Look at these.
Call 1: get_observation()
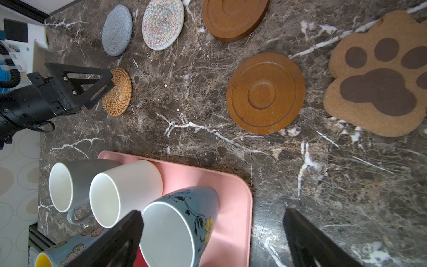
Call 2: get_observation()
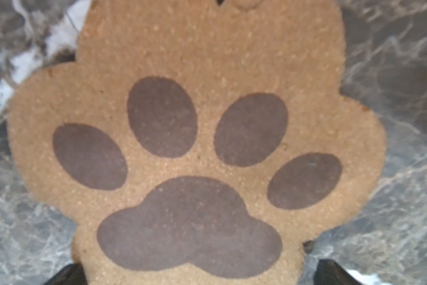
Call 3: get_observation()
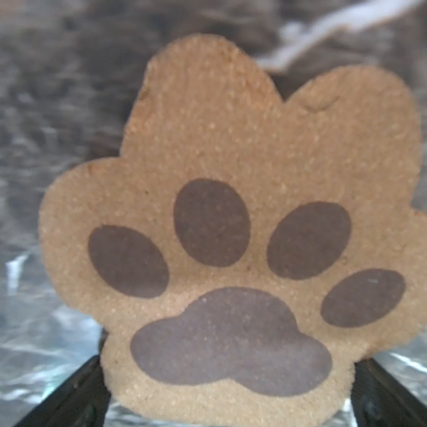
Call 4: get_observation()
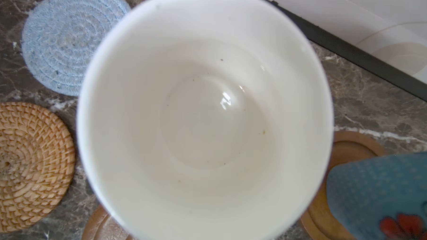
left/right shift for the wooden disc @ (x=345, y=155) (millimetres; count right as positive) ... 129
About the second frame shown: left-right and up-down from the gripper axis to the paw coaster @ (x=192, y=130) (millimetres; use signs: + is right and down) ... (-1, -55)
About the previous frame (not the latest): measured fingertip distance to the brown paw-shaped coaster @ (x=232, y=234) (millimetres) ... 55
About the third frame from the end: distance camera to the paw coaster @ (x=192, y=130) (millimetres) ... 74
